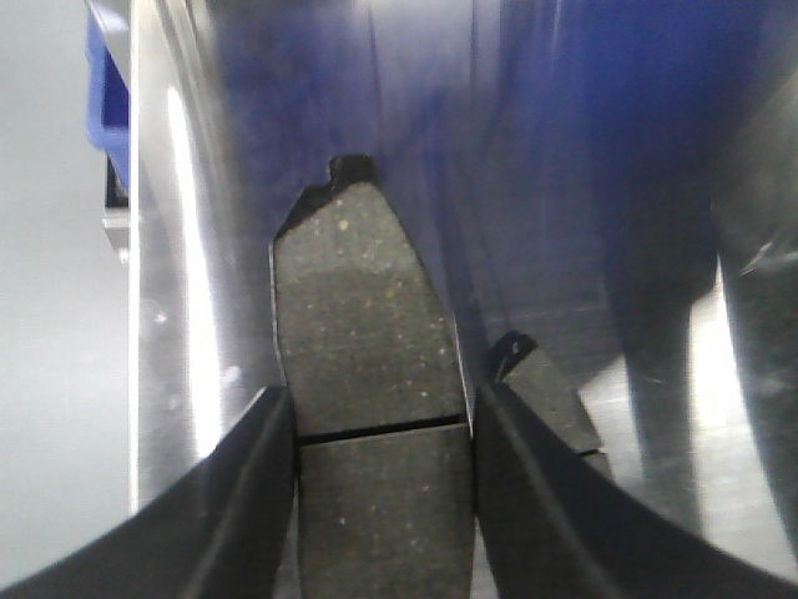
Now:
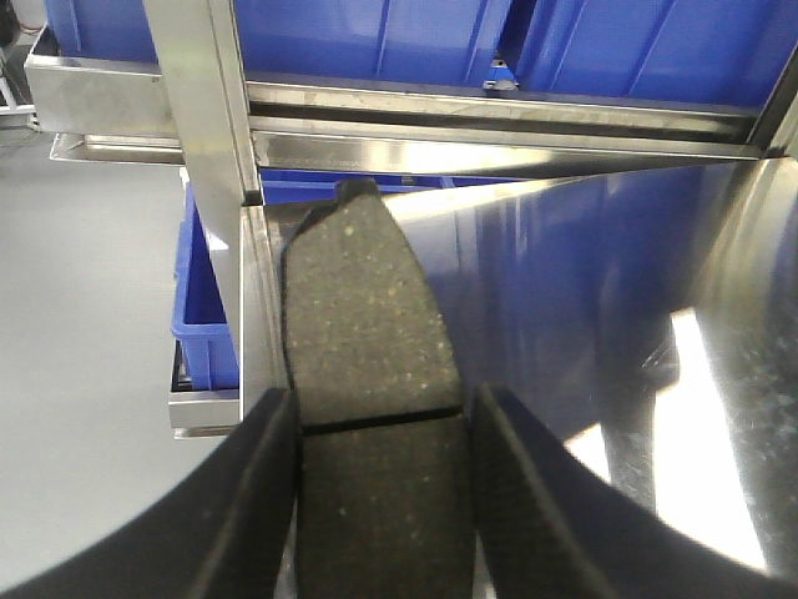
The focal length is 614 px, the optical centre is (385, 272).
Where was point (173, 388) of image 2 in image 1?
[108, 203]
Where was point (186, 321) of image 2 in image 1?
[105, 123]
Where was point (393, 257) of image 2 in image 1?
moved
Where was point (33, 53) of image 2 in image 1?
out of view
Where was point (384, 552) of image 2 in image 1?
moved
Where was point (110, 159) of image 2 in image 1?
out of view
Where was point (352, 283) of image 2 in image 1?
moved
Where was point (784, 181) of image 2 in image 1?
out of view
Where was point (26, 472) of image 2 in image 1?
out of view
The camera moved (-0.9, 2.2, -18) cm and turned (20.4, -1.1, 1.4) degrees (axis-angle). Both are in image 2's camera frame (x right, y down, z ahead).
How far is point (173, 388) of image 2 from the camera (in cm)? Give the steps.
Match in image 1: (108, 203)
Lens distortion: small
With the camera's turn undone = (108, 203) rotated by (-20.4, 1.1, -1.4) degrees = (116, 431)
Shift in x = 116 - 173 = -57 px
Pixels from centre = 116 - 385 = -269 px
Depth = (focal length × move right - pixels from centre × move ahead) / shift = (614 × (-0.9) - (-269) × (-18)) / (-57) = (-552.6 - 4842) / (-57) = -5394.6 / (-57) = 94.6 cm
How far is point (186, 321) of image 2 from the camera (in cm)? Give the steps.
Match in image 1: (105, 123)
Lens distortion: small
With the camera's turn undone = (105, 123) rotated by (-20.4, 1.1, -1.4) degrees = (124, 352)
Shift in x = 124 - 186 = -62 px
Pixels from centre = 124 - 385 = -261 px
Depth = (focal length × move right - pixels from centre × move ahead) / shift = (614 × (-0.9) - (-261) × (-18)) / (-62) = (-552.6 - 4698) / (-62) = -5250.6 / (-62) = 84.7 cm
